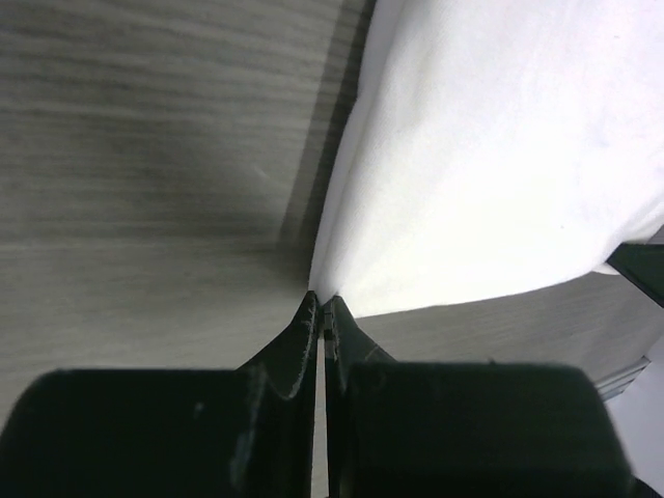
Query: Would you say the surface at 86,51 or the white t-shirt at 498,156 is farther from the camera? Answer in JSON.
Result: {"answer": "white t-shirt at 498,156"}
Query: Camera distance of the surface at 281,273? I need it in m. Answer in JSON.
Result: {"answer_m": 0.149}
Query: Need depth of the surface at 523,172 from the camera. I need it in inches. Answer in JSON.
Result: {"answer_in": 6.9}
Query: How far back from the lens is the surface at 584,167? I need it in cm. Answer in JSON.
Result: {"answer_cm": 19.6}
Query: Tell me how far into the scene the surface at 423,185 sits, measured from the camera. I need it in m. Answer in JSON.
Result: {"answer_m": 0.151}
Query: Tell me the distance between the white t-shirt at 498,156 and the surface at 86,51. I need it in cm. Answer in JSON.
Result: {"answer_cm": 14.1}
